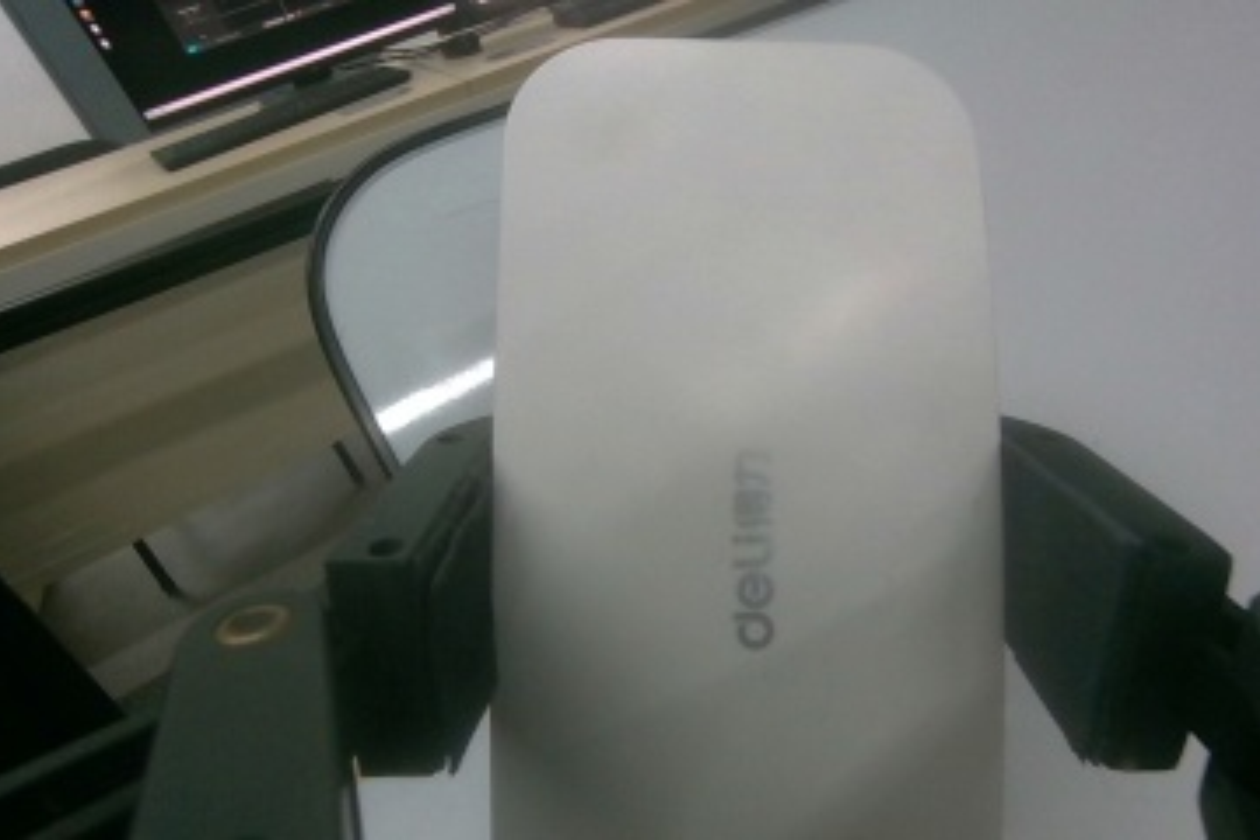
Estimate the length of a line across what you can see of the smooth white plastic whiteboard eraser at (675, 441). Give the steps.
Actual size ≈ 5.9 cm
Edge pixels: (498, 441), (995, 441)
Apparent size = 995 − 498 = 497 px
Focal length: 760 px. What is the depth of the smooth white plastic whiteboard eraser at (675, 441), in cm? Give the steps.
Depth = focal length × actual size ÷ apparent size = 760 × 5.9 ÷ 497 = 9.0 cm
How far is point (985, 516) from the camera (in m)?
0.09
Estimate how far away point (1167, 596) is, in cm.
6.8
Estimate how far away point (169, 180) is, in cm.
124.7
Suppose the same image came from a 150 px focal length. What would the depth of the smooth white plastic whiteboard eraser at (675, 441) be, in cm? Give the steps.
Depth = focal length × actual size ÷ apparent size = 150 × 5.9 ÷ 497 = 1.8 cm
